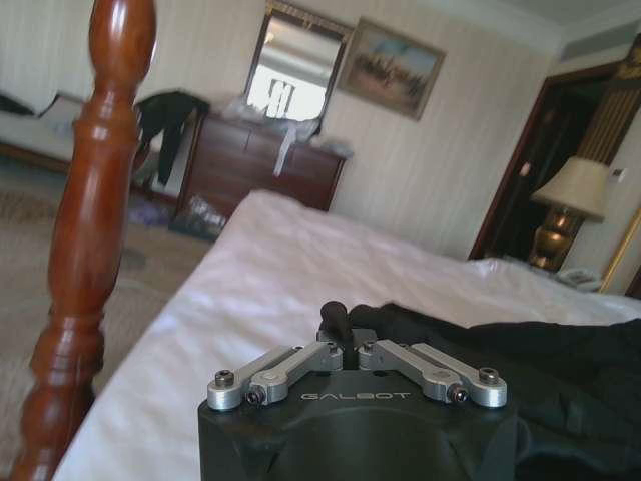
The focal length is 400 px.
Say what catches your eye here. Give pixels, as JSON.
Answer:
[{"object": "black fabric", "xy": [521, 371]}]

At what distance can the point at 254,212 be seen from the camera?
1335mm

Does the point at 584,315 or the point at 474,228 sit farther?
the point at 474,228

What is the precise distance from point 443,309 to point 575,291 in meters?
1.039

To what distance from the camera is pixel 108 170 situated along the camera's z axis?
0.563 metres

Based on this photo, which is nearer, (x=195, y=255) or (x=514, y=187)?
(x=195, y=255)

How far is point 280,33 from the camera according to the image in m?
3.251

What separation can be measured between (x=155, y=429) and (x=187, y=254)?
2.342m

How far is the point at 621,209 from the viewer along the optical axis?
94.84 inches

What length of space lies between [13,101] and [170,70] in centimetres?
122.9

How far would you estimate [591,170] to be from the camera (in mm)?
2373

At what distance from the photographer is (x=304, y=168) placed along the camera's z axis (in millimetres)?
3126

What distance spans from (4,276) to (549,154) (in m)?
4.004

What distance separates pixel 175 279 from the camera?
2.149m

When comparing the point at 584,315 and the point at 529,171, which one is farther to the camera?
the point at 529,171

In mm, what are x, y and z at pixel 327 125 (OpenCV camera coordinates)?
(39, -1071, 3527)

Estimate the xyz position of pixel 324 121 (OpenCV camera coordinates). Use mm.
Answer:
(12, -1104, 3517)

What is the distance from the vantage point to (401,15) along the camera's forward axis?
10.965 feet
